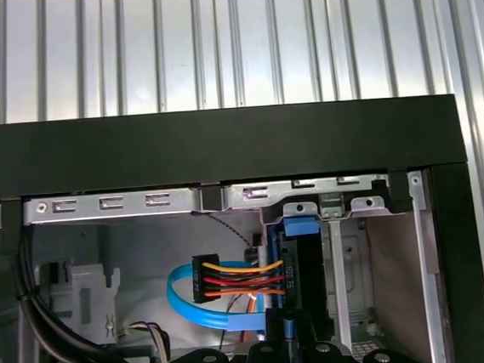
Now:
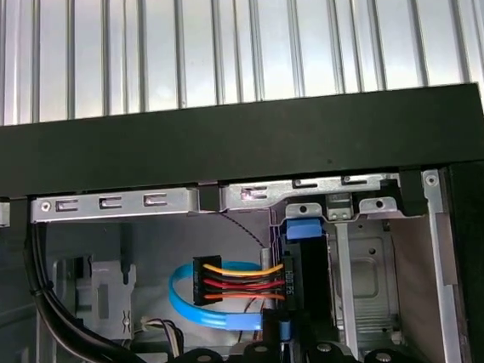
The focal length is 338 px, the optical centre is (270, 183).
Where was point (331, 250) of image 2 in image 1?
[324, 246]
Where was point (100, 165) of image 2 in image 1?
[101, 166]
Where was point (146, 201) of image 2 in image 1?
[148, 202]
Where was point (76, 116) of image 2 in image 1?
[49, 116]
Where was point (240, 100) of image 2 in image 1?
[220, 104]
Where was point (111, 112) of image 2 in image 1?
[88, 113]
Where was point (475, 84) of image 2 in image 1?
[453, 95]
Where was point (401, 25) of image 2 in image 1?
[373, 36]
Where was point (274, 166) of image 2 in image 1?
[274, 167]
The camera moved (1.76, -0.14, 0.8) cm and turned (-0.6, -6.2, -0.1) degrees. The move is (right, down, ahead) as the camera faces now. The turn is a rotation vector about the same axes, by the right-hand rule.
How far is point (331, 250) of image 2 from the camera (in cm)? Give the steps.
Match in image 1: (324, 246)
Lens distortion: small
With the camera's turn undone = (324, 246) rotated by (0.6, 6.2, 0.1) degrees = (362, 244)
Parallax in x = 362 − 331 = 31 px
Pixels from centre = 362 − 270 = 92 px
Depth = (focal length × move right − pixels from centre × move ahead) ÷ parallax = (338 × 1.76 − 92 × 0.8) ÷ 31 = (594.88 − 73.6) ÷ 31 = 521.28 ÷ 31 = 16.8 cm
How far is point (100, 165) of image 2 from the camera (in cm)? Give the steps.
Match in image 1: (101, 166)
Lens distortion: small
With the camera's turn undone = (101, 166) rotated by (0.6, 6.2, 0.1) degrees = (144, 163)
Parallax in x = 144 − 100 = 44 px
Pixels from centre = 144 − 270 = -126 px
Depth = (focal length × move right − pixels from centre × move ahead) ÷ parallax = (338 × 1.76 − (-126) × 0.8) ÷ 44 = (594.88 − (-100.8)) ÷ 44 = 695.68 ÷ 44 = 15.8 cm
